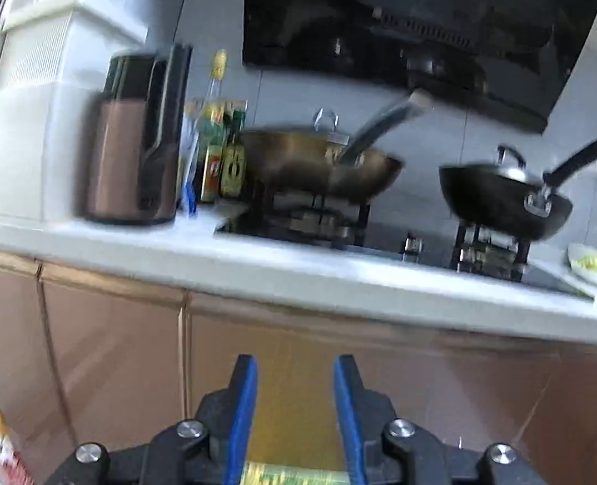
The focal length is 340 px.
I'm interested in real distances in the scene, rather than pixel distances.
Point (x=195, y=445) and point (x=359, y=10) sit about 87.3 cm from each other.
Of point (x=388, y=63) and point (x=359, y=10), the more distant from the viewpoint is point (x=388, y=63).
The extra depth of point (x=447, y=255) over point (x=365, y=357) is 18.4 cm.
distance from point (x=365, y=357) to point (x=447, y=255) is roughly 29.5 cm
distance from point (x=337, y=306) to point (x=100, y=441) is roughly 52.0 cm
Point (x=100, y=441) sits 48.2 cm from the camera.
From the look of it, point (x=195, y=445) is 6.8 cm from the camera.
